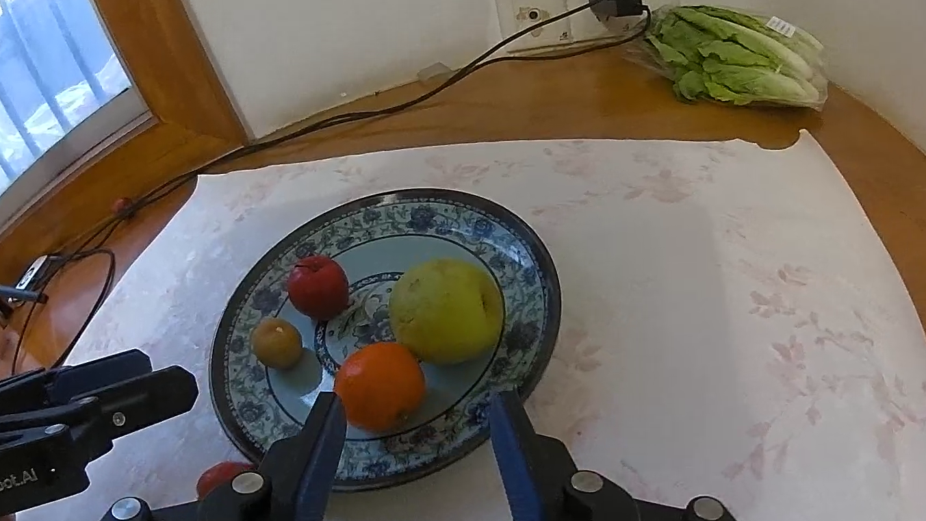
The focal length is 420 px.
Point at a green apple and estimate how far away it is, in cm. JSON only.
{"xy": [444, 305], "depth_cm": 15.7}
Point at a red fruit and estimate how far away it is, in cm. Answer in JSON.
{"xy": [318, 293], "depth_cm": 20.3}
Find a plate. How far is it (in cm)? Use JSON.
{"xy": [383, 234], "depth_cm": 24.9}
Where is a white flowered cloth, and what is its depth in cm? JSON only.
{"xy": [744, 352], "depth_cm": 14.3}
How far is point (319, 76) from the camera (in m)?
0.44
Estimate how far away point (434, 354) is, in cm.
16.1
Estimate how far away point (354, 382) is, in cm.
14.9
